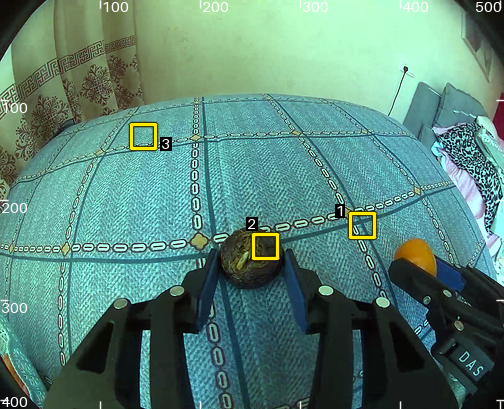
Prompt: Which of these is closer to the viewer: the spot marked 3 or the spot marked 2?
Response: The spot marked 2

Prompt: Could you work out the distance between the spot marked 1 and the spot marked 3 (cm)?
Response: 26.5cm

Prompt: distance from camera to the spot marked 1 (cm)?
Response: 15.2cm

